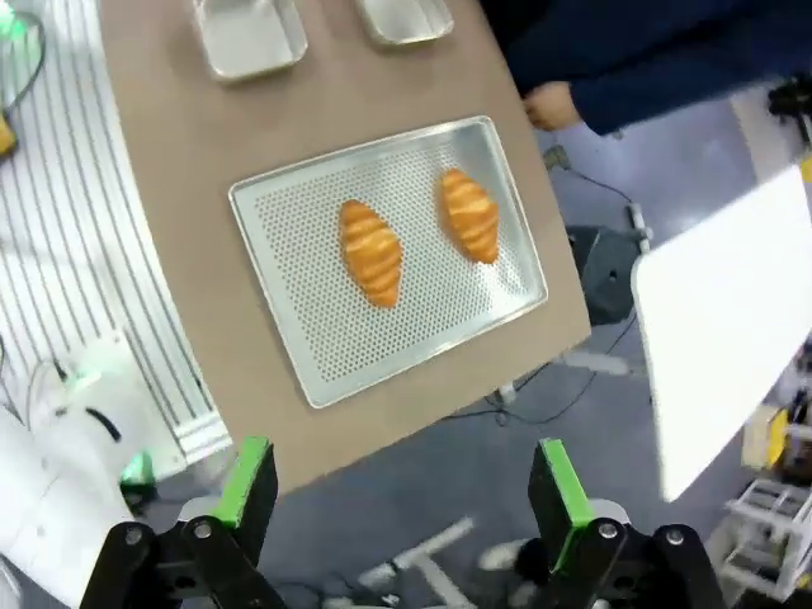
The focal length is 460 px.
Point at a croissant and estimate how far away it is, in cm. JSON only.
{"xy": [371, 246], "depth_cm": 56.0}
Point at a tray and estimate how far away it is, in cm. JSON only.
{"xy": [345, 343], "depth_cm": 59.9}
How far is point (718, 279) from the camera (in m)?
0.926
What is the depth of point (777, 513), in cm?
226.8
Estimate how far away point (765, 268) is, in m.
1.037
